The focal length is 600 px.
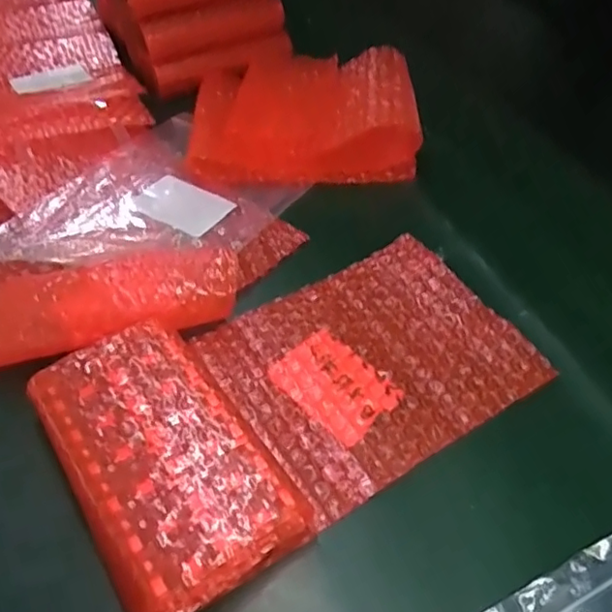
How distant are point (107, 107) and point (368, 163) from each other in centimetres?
22.5

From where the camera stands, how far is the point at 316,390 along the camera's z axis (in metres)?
0.35

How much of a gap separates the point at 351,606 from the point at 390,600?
19 mm

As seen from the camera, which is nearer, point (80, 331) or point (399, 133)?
point (80, 331)

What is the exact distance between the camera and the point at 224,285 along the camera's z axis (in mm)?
360

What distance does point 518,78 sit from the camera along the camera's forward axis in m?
1.71

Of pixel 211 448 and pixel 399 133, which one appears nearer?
pixel 211 448

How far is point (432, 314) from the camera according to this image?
0.39 m

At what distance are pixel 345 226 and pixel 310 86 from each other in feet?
0.43

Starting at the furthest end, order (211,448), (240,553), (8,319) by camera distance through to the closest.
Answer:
(8,319) → (211,448) → (240,553)

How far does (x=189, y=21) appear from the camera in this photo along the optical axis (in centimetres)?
55.0

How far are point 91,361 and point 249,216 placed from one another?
0.17m

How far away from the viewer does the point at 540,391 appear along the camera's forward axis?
351mm

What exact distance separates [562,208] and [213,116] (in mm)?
1454

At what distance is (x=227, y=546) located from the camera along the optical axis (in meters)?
0.26

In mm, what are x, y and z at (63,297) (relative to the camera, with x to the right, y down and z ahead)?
(-141, -5, 350)

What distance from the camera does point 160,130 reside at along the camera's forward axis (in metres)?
0.52

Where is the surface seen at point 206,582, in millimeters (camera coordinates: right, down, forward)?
(-43, 120, 259)

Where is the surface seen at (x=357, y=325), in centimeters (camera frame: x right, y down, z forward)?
(3.3, 1.3, 38.4)

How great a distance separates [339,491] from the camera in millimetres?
312

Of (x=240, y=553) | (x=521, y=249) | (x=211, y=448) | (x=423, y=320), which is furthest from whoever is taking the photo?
(x=521, y=249)

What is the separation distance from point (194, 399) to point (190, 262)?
84mm

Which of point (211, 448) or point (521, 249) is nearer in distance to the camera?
point (211, 448)
